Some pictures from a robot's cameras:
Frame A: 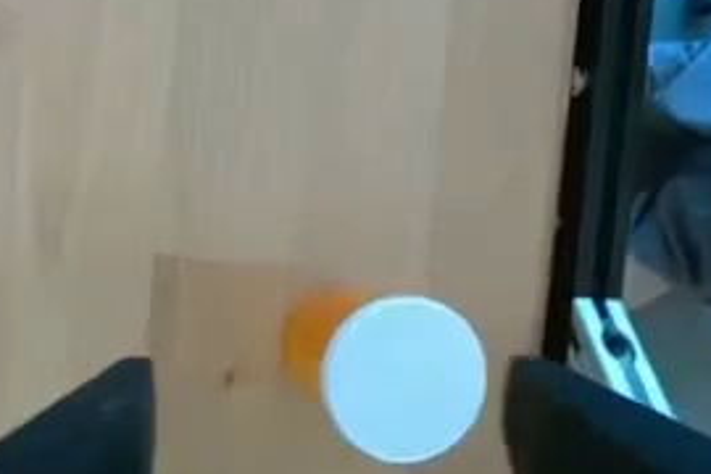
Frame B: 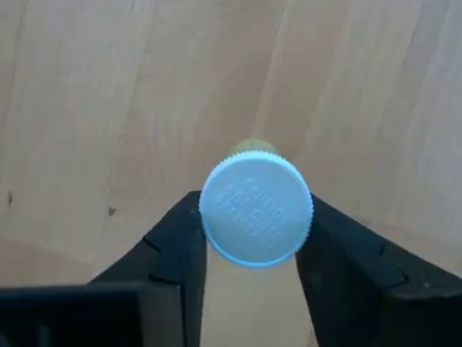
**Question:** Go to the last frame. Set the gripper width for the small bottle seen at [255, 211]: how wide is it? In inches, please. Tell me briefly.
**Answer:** Just about 1 inch.

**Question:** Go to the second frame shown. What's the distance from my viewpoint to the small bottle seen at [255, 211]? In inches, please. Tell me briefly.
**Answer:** Somewhere near 3 inches.

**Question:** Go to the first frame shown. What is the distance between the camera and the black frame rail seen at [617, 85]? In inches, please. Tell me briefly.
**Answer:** It's about 12 inches away.

